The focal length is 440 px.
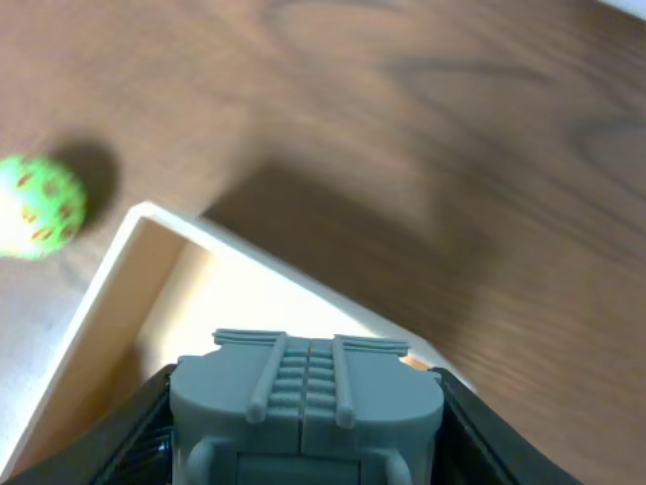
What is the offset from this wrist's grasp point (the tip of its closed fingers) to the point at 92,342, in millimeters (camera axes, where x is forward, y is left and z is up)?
(140, 123, -21)

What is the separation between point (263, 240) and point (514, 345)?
7.54 inches

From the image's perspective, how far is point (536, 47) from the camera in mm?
311

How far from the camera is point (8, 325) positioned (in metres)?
0.316

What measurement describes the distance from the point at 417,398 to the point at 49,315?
0.326m

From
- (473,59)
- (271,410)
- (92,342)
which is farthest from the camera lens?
(473,59)

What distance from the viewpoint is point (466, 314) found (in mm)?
311

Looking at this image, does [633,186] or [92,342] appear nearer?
[92,342]

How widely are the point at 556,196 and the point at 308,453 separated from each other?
30.0 cm

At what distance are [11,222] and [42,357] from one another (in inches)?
4.70

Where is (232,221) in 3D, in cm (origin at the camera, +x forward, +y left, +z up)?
(31.4, 6.6, 1.5)

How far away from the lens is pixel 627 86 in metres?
0.310

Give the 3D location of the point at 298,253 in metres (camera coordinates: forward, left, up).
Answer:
(0.313, 0.018, -0.008)

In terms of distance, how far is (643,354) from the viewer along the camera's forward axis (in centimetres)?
30.9

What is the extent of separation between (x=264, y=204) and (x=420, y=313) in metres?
0.135

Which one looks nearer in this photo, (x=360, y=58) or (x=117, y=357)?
(x=117, y=357)

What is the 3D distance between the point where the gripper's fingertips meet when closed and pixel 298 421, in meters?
0.027

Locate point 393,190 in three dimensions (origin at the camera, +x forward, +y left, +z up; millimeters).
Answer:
(313, -50, 37)

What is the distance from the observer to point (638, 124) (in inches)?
12.18

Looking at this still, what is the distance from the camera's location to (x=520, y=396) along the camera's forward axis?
310 mm

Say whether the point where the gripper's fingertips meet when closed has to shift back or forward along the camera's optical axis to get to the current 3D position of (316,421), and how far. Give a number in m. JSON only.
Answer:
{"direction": "back", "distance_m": 0.027}

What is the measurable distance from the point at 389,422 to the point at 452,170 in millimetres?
267

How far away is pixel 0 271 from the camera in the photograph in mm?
317

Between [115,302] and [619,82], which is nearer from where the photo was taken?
[115,302]

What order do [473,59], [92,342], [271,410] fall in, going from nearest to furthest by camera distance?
[271,410]
[92,342]
[473,59]

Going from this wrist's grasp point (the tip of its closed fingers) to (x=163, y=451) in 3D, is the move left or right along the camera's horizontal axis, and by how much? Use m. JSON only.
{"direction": "left", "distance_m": 0.026}

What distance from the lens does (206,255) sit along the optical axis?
1.026ft
